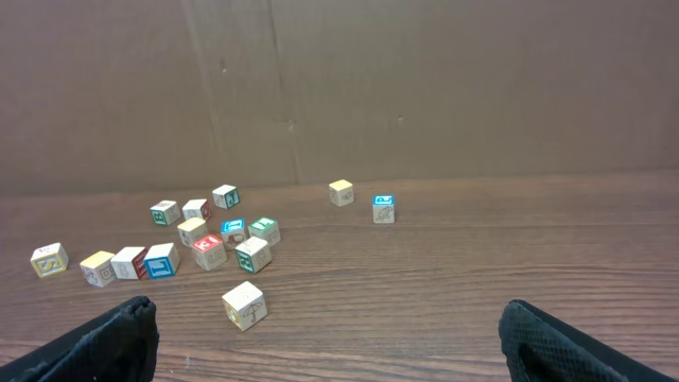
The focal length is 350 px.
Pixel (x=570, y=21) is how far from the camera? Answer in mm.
About 496 millimetres
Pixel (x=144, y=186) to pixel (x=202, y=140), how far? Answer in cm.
About 18.7 centimetres
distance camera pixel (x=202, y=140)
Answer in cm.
About 65.7 centimetres
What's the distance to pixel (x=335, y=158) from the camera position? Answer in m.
About 0.632 metres
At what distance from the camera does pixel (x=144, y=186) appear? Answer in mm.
About 728 millimetres
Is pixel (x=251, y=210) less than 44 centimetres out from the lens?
No
